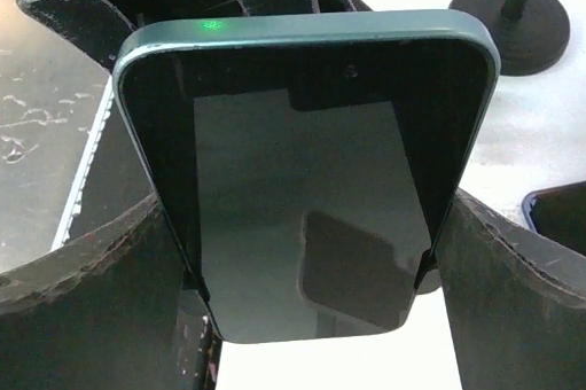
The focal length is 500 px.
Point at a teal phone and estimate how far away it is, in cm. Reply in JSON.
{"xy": [303, 117], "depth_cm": 9.5}
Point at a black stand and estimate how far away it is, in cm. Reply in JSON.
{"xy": [523, 14], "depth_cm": 45.2}
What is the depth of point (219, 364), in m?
0.331
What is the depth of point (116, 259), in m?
0.091
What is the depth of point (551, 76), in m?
0.438
